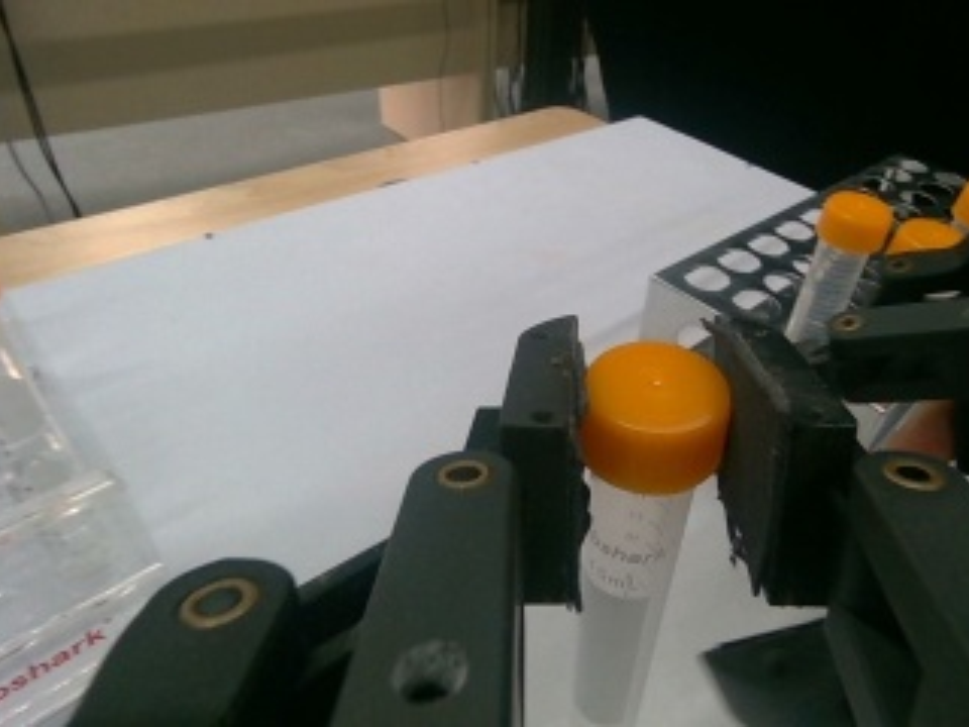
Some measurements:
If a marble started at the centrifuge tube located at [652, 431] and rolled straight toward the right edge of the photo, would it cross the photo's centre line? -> no
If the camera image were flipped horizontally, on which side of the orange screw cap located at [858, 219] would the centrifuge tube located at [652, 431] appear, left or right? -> right
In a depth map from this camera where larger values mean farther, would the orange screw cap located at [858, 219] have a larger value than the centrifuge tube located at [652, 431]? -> yes
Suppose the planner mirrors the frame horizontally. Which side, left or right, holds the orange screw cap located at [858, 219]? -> left
